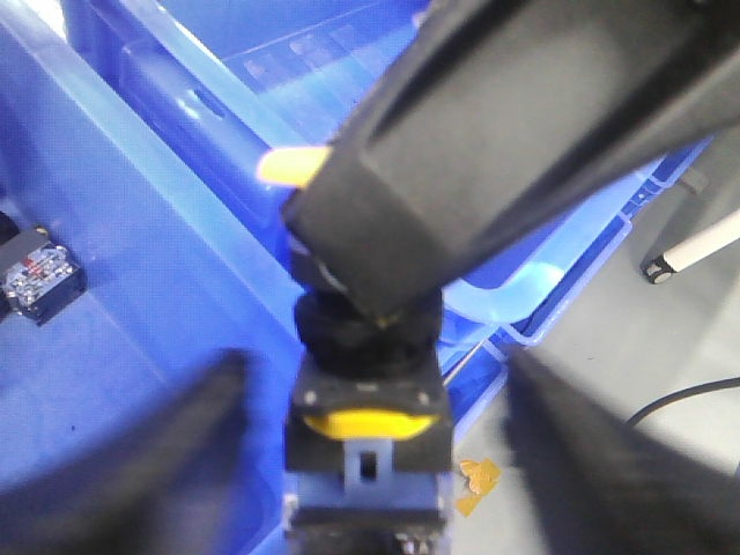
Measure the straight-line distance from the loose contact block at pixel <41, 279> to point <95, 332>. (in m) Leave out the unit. 0.043
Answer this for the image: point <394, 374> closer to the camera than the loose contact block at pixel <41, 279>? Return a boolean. true
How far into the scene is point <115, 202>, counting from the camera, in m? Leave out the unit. 0.249
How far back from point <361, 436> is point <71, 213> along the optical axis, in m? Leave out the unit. 0.193
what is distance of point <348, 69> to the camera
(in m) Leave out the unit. 0.557
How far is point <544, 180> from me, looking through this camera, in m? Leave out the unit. 0.088
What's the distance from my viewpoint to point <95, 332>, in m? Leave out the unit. 0.332
